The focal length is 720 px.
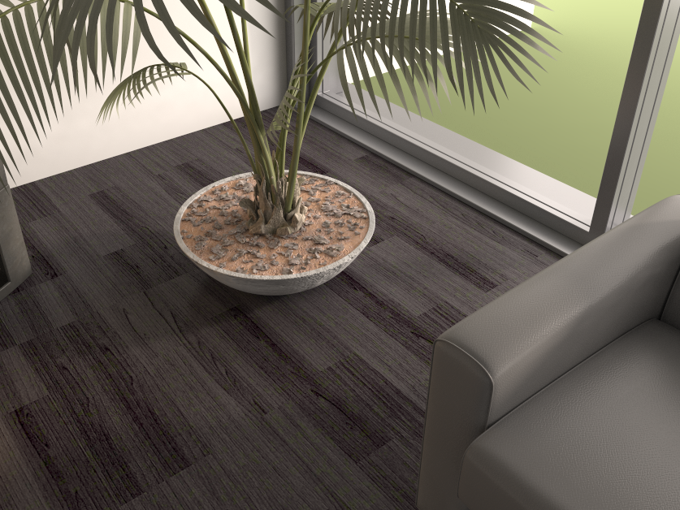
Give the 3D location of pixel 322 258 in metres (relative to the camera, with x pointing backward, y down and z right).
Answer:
(-2.07, 0.01, -0.05)

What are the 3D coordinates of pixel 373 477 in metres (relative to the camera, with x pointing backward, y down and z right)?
(-1.69, 0.51, 0.08)

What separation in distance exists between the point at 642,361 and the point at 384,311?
0.87m

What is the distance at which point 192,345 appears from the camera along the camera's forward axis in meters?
2.03

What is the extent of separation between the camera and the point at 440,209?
2643 millimetres

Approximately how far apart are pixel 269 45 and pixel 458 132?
0.93 metres

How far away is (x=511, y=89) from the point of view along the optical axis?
3565 millimetres

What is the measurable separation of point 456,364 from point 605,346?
40 centimetres

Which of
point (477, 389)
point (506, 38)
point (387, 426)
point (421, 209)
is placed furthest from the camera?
point (421, 209)

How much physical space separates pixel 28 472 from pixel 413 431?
909 millimetres

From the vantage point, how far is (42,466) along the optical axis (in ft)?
5.57

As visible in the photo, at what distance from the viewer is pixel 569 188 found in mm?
2735

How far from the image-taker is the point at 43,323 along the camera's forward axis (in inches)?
82.6

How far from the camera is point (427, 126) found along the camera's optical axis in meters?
3.17

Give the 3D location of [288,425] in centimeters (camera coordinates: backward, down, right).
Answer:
(-181, 42, -13)

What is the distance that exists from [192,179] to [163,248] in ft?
1.56

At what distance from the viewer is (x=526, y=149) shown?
120 inches

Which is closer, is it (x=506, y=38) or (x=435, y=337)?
(x=506, y=38)

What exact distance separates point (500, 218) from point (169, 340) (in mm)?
1230

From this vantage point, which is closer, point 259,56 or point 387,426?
point 387,426

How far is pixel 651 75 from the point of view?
2.06 m

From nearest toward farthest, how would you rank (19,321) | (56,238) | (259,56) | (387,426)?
(387,426), (19,321), (56,238), (259,56)

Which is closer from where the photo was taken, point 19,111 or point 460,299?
point 460,299
